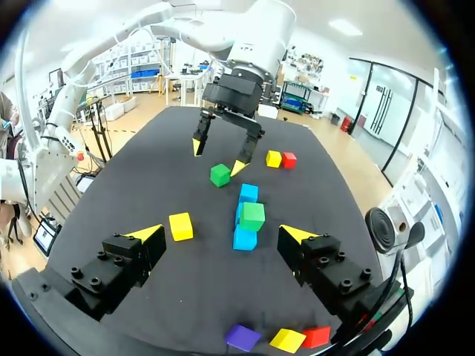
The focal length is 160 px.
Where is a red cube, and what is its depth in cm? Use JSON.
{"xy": [289, 159], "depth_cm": 38.0}
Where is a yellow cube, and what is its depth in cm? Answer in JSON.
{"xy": [180, 222], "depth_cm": 21.0}
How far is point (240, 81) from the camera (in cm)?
22.8
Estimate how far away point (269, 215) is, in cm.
27.6
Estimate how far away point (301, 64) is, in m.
3.20
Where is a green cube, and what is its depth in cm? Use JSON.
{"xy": [253, 216], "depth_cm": 20.1}
